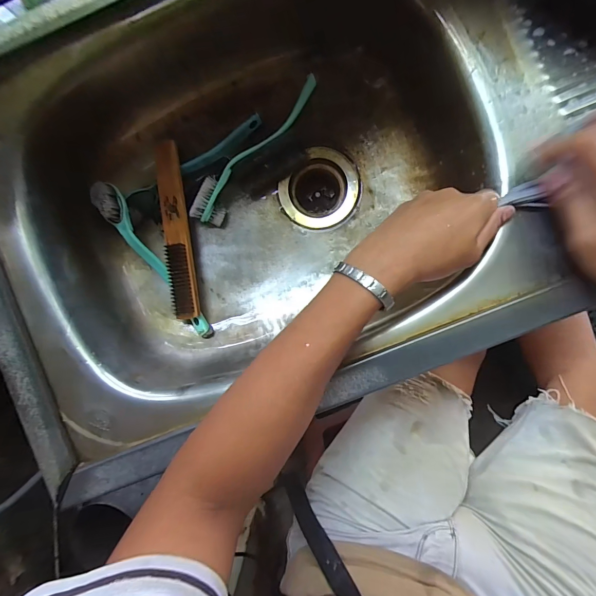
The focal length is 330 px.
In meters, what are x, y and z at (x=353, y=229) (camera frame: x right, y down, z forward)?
(0.075, -0.092, 0.442)

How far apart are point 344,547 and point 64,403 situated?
34.9 centimetres

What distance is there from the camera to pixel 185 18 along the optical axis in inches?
13.65

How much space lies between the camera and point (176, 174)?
0.429 m

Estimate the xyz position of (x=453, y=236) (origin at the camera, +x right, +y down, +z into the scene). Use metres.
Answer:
(0.126, -0.050, 0.267)

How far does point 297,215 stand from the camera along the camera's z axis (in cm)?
45.0

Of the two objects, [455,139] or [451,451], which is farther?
[451,451]

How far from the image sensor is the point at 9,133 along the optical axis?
352mm

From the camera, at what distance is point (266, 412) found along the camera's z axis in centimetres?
25.5

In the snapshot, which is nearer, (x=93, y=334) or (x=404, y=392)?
(x=93, y=334)

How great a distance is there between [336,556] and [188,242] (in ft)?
1.350

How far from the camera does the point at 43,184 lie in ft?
1.227

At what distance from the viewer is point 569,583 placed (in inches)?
14.44

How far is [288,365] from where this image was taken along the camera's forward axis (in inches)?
10.07

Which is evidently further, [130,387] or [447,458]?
[447,458]

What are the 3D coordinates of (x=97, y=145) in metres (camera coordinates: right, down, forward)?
(-0.244, -0.186, 0.400)

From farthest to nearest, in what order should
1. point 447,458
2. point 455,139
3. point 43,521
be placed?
point 43,521 → point 447,458 → point 455,139

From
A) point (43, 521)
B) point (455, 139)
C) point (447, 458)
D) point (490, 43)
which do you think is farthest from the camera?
point (43, 521)

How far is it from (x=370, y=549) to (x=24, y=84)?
0.631m

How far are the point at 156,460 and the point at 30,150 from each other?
0.361 meters

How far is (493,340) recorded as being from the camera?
0.300 metres

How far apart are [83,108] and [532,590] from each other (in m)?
0.741

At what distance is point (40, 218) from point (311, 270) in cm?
32.0
